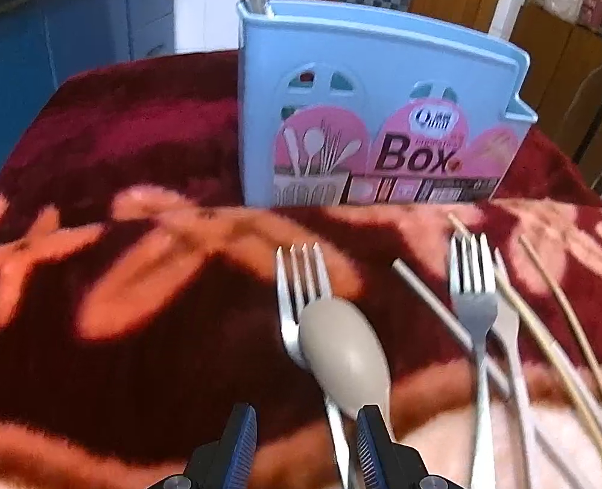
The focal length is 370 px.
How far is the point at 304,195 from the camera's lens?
218mm

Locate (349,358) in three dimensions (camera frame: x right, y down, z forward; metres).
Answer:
(0.018, 0.042, 0.132)

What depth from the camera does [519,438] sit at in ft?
0.411

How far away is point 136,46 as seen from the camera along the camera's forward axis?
3.156ft

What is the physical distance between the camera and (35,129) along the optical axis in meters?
0.282

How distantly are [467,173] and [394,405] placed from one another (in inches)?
6.44

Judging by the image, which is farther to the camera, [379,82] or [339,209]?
[339,209]

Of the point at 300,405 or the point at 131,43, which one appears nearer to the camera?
the point at 300,405

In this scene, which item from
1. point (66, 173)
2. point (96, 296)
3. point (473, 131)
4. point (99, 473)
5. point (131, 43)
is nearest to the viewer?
point (99, 473)

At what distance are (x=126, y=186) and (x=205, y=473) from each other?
213 millimetres

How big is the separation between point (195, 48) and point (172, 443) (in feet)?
4.956

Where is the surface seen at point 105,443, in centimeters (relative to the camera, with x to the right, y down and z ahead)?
(-7.6, 7.1, 11.2)

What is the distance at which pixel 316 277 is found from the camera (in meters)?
0.176

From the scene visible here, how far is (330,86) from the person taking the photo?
16.9cm

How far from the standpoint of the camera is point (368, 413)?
4.07 inches

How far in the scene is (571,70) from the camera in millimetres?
722

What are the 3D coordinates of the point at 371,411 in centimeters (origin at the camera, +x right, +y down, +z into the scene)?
(2.2, 5.1, 10.4)

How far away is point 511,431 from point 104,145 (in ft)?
1.051

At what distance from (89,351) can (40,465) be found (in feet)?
0.181

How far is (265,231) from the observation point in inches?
7.76

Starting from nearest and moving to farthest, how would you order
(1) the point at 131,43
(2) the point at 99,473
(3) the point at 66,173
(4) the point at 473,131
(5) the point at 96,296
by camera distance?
(2) the point at 99,473 → (5) the point at 96,296 → (4) the point at 473,131 → (3) the point at 66,173 → (1) the point at 131,43

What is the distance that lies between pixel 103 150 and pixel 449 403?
11.06 inches

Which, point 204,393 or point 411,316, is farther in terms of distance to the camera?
point 411,316
